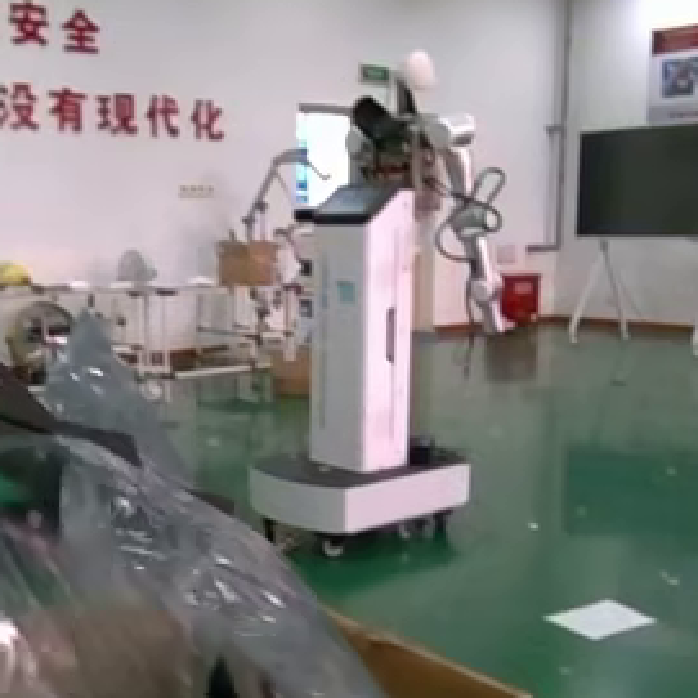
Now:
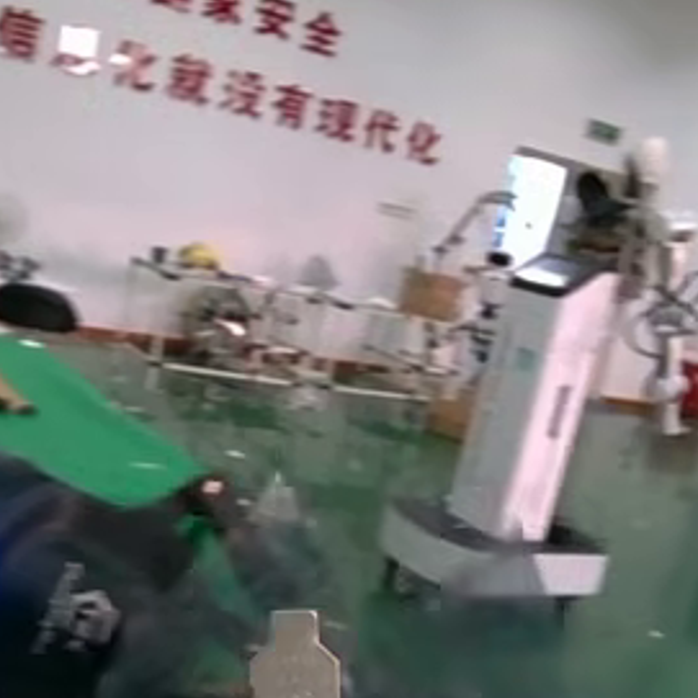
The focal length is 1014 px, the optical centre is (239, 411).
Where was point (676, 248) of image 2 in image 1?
[461, 152]
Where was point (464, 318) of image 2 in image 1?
[287, 278]
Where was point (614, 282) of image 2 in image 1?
[412, 197]
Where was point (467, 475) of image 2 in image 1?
[319, 419]
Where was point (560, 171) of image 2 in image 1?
[344, 119]
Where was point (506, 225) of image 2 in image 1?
[307, 183]
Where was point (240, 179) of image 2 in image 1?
[34, 191]
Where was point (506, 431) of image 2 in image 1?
[345, 366]
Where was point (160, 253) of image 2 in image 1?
out of view
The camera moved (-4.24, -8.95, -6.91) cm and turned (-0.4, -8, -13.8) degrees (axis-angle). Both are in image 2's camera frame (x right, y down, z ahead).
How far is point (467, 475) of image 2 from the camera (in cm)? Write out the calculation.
Same point in image 1: (319, 419)
Lens distortion: small
Corrected for the turn = (319, 419) rotated by (0.4, 8, 13.8) degrees = (459, 449)
Parallax in y = 449 - 475 = -26 px
Pixels from centre = 449 - 411 = 38 px
Depth = (focal length * move down - pixels from centre * move ahead) / parallax = (1014 * (-8.95) - 38 * (-6.91)) / (-26) = (-9075.3 - (-262.58)) / (-26) = -8812.72 / (-26) = 339.0 cm
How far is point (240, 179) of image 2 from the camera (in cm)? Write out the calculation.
Same point in image 1: (34, 191)
Lens distortion: small
Corrected for the turn = (34, 191) rotated by (0.4, 8, 13.8) degrees = (235, 162)
Parallax in y = 162 - 179 = -17 px
Pixels from centre = 162 - 411 = -249 px
Depth = (focal length * move down - pixels from centre * move ahead) / parallax = (1014 * (-8.95) - (-249) * (-6.91)) / (-17) = (-9075.3 - 1720.59) / (-17) = -10795.89 / (-17) = 635.1 cm
